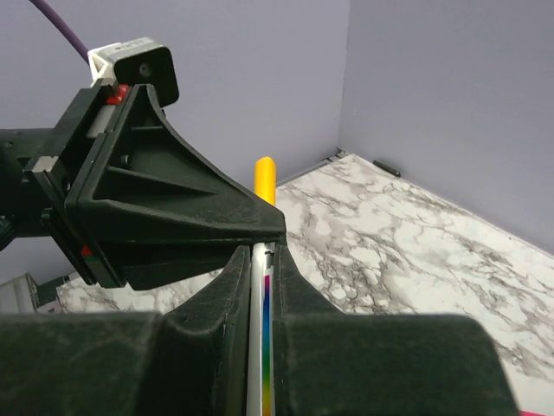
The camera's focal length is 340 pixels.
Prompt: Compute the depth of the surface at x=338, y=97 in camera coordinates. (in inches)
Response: 32.9 in

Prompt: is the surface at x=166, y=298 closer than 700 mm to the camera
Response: yes

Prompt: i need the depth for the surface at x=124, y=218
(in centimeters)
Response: 13.3 cm

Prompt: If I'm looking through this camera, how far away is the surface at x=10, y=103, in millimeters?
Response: 444 mm

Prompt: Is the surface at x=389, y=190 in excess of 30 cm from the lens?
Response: yes

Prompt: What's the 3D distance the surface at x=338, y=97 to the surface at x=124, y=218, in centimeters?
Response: 78.4 cm

